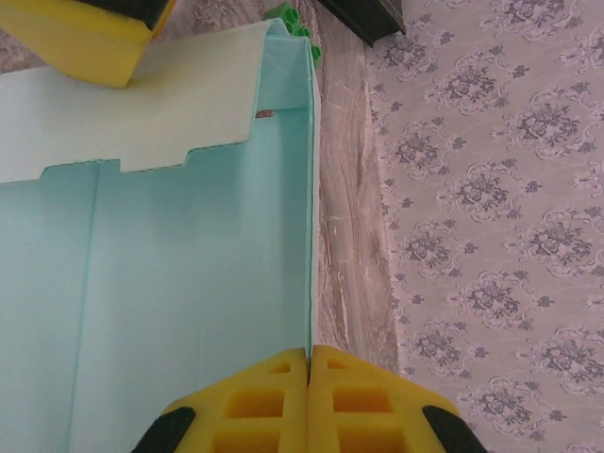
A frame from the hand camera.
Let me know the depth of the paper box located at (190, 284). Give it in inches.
5.8 inches
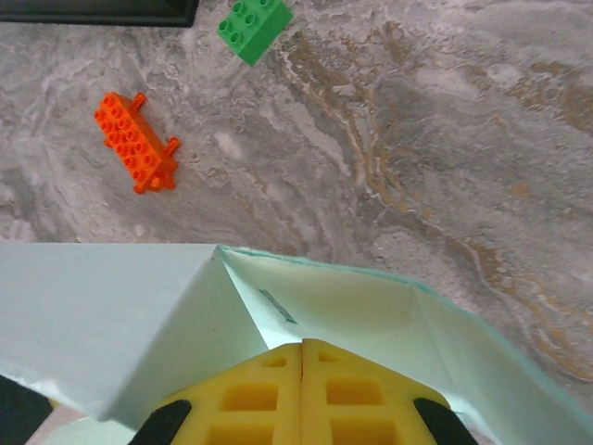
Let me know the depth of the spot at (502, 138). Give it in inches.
7.8 inches
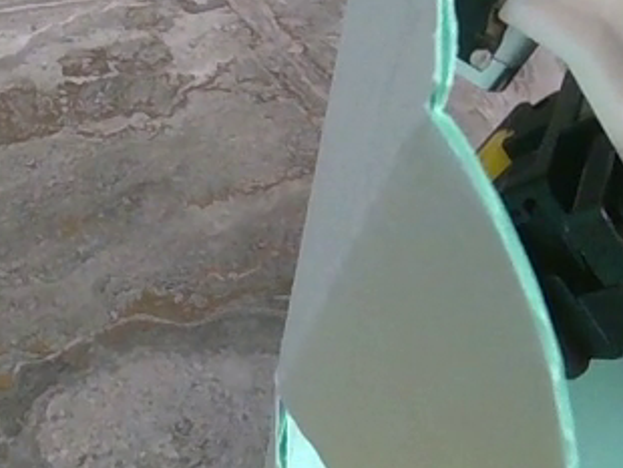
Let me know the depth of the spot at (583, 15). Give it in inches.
8.1 inches
